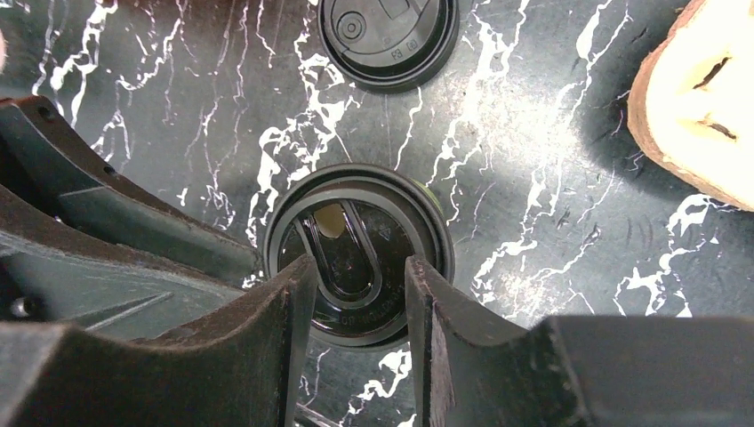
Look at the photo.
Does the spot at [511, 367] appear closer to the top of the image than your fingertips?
no
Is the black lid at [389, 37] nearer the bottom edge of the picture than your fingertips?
no
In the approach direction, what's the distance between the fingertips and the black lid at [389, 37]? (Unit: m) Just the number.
0.145
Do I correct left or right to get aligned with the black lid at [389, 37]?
right
